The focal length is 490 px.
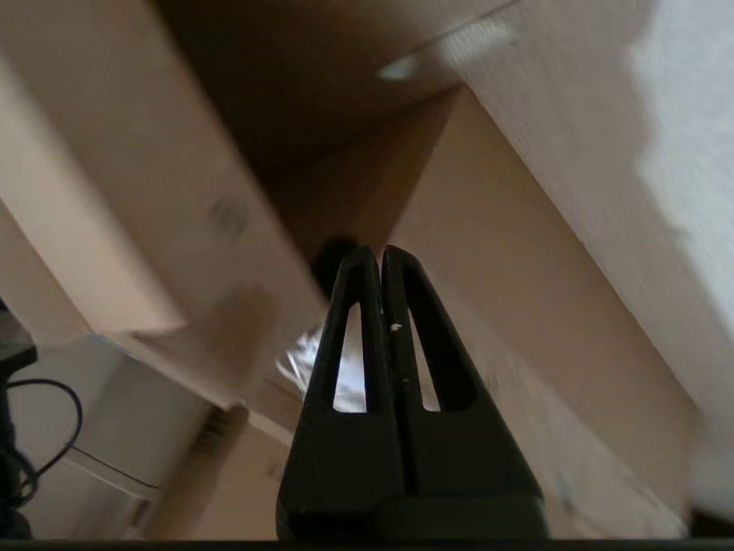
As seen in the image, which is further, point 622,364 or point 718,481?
point 718,481

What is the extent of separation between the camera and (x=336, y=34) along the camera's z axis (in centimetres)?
23.2

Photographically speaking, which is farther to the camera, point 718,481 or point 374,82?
point 718,481

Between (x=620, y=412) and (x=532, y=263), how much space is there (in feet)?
0.36

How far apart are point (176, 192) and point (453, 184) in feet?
0.38

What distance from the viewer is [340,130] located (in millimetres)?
285

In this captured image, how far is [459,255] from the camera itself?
0.20 meters

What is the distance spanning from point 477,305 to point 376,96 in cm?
12.3

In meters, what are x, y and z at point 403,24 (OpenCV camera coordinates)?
(0.016, -0.109, 0.214)

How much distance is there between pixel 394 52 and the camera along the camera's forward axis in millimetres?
227

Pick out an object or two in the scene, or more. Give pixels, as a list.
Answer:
- shoe (306, 360)
- box (520, 252)

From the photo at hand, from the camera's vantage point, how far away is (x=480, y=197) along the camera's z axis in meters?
0.21

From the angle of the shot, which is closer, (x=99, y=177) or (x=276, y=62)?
(x=99, y=177)

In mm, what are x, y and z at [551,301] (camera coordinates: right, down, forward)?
(85, 12, 233)

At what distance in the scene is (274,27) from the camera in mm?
243

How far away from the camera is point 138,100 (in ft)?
0.41

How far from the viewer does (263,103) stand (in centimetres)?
29.1

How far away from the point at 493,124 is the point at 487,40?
40mm
